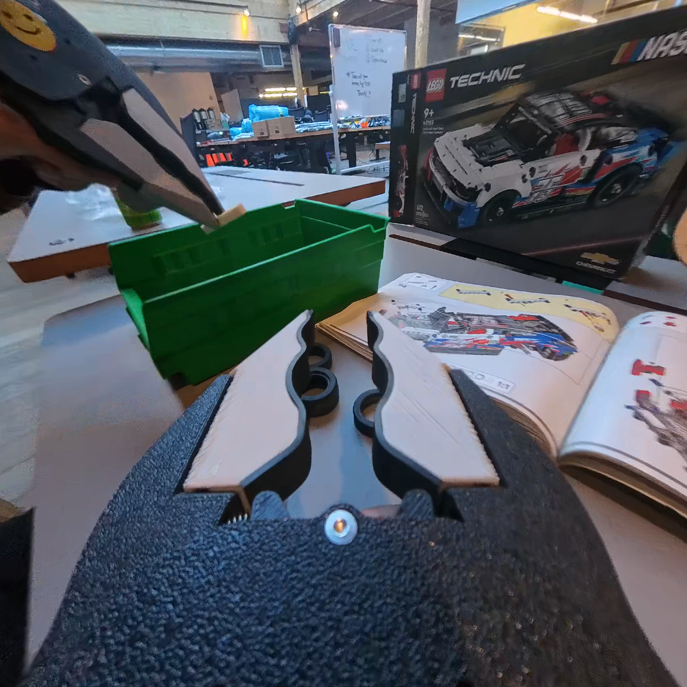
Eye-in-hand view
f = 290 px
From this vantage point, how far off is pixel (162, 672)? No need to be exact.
4 cm
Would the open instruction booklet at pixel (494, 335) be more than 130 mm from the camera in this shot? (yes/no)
yes
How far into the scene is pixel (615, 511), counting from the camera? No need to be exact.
18 cm
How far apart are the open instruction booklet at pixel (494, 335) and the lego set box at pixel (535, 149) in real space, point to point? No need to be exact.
33 cm
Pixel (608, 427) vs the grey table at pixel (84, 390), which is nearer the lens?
pixel (608, 427)
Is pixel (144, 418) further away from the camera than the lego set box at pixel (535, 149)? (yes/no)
no
